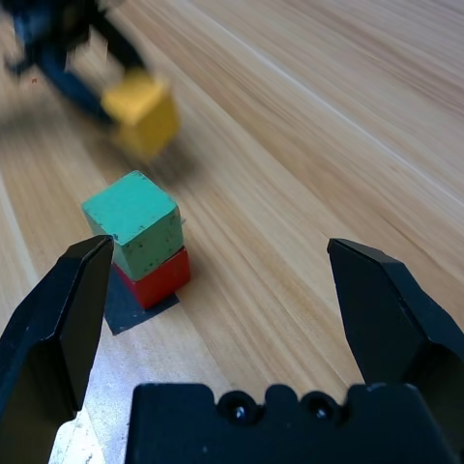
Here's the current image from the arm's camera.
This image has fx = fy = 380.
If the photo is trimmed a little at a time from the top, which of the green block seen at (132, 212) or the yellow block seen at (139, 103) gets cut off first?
the yellow block
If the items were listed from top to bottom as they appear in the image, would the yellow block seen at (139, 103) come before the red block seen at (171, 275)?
yes
